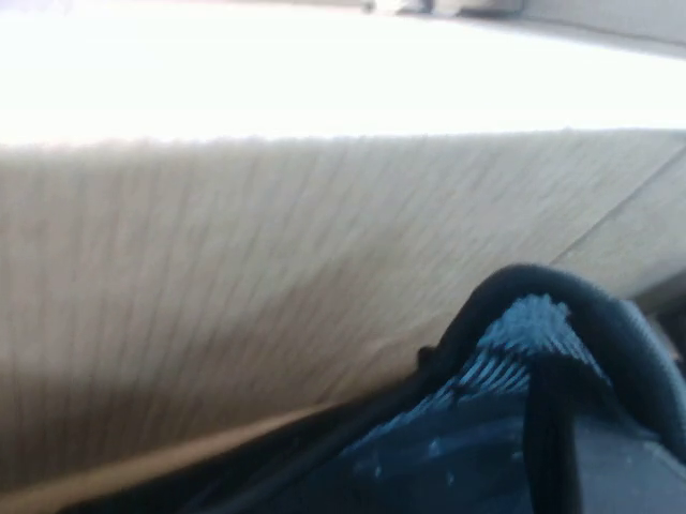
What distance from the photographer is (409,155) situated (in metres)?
0.092

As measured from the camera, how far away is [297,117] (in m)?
0.080

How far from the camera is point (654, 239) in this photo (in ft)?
0.572

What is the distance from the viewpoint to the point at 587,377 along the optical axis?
0.320 feet

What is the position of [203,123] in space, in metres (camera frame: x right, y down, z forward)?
(-0.015, -0.017, 0.074)

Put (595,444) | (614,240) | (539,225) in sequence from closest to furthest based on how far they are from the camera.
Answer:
(595,444)
(539,225)
(614,240)

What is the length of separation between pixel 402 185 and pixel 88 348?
0.055m

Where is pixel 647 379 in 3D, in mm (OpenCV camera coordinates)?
(42, 15, 89)

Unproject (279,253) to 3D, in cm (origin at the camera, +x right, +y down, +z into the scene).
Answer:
(-0.9, -0.3, 10.1)

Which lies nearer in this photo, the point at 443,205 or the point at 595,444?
the point at 595,444

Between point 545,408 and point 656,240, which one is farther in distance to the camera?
point 656,240

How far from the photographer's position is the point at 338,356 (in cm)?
15.8

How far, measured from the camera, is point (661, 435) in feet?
0.274

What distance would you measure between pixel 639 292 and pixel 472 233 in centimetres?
12.9

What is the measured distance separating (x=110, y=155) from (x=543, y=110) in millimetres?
66

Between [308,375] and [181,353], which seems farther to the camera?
[308,375]

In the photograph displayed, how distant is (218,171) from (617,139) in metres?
0.073

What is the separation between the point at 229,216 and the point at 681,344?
0.777 feet

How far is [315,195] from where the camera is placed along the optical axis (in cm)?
9.1

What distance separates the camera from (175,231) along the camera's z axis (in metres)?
0.085

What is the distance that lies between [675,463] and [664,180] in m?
0.082

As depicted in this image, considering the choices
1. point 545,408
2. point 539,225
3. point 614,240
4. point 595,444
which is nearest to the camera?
point 595,444

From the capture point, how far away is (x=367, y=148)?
0.087 m
